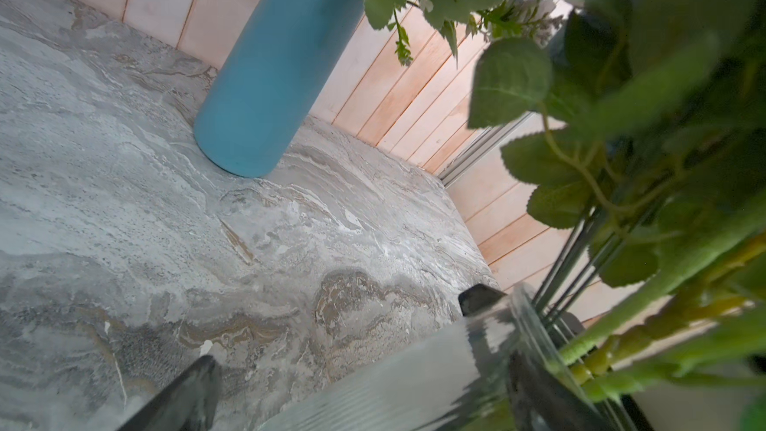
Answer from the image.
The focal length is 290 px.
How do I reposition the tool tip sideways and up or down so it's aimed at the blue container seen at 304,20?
4.4 centimeters left / 10.5 centimeters up

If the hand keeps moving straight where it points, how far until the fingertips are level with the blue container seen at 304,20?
22.0 centimeters

